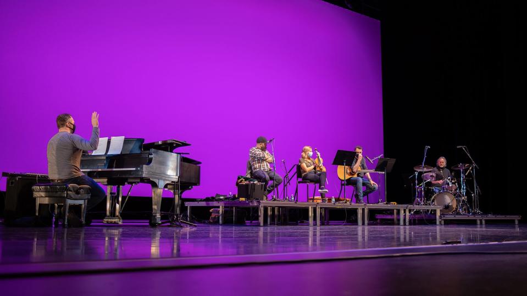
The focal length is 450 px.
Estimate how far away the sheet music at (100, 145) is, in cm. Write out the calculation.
Edges: (107, 137), (97, 155)
Actual size ~ 21.9 cm
Apparent size = sqrt((107 - 97)**2 + (155 - 137)**2) = 21 px
Distance = focal length * actual size / apparent size = 450 * 21.9 / 21 = 469.3 cm
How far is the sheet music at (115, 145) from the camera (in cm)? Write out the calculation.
Edges: (118, 136), (114, 154)
Actual size ~ 19.3 cm
Apparent size = sqrt((118 - 114)**2 + (154 - 136)**2) = 18 px
Distance = focal length * actual size / apparent size = 450 * 19.3 / 18 = 482.5 cm
